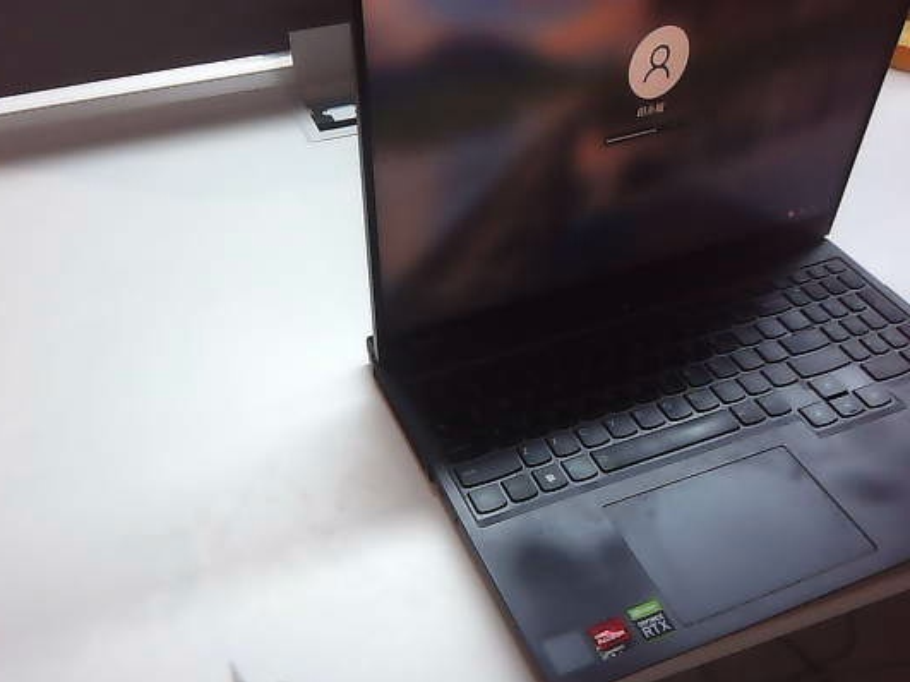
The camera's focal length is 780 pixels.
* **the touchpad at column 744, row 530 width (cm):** 7.5
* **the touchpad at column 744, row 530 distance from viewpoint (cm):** 41.7
